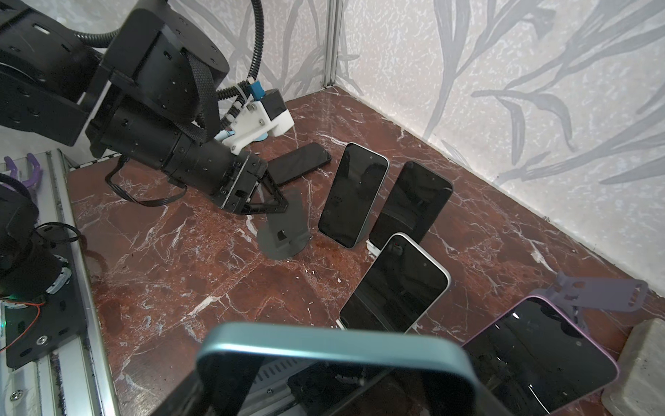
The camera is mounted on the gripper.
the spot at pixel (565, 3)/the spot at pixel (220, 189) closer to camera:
the spot at pixel (220, 189)
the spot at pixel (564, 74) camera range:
17 in
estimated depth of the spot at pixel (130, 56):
7 in
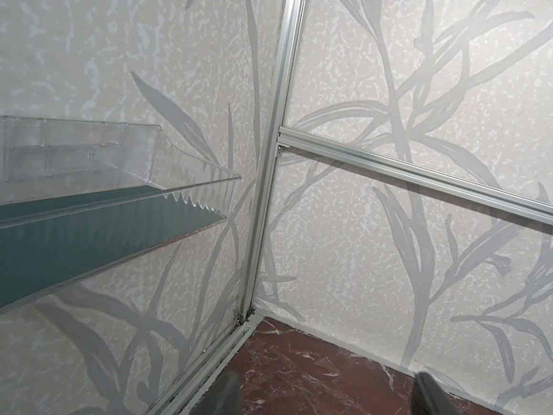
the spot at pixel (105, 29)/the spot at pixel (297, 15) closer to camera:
the spot at pixel (105, 29)
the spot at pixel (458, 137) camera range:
22 in
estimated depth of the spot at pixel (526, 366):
23 in
